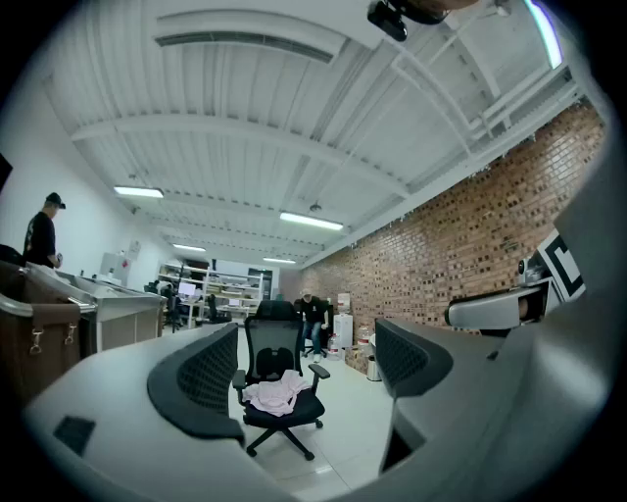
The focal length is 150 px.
Tell me whether the surface at (x=299, y=188) is closer to the camera than the surface at (x=275, y=352).
[1] No
[2] Yes
Answer: [1]
What's the range from the camera to the surface at (x=197, y=191)?
[1] 4.28 m
[2] 2.36 m
Answer: [2]
Which is further into the scene, the surface at (x=185, y=167) or the surface at (x=221, y=264)?
[1] the surface at (x=221, y=264)
[2] the surface at (x=185, y=167)
Answer: [1]
From where the camera is, is the surface at (x=325, y=157) the more distant one compared to the surface at (x=203, y=175)?
[1] Yes
[2] No
Answer: [2]
How far are the surface at (x=299, y=188) and the surface at (x=197, y=191) from each other?
[1] 1.30 m
[2] 2.01 m
Answer: [2]
Based on this photo, what's the distance between the surface at (x=275, y=352) and the surface at (x=221, y=264)?
[1] 3.50 m
[2] 2.42 m
[3] 1.68 m
[4] 5.05 m
Answer: [4]
